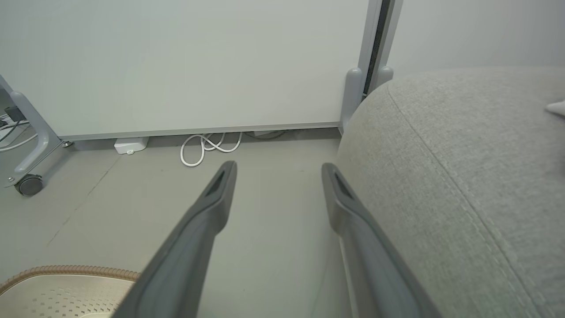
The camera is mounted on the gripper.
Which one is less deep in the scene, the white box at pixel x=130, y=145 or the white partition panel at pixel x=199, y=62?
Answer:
white partition panel
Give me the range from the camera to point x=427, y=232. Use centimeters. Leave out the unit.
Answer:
14.7
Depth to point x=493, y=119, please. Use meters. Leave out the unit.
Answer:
0.168
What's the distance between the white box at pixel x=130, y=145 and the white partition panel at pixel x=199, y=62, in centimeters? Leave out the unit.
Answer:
40.4
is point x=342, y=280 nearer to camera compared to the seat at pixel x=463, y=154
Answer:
no
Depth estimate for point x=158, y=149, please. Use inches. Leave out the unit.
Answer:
29.0
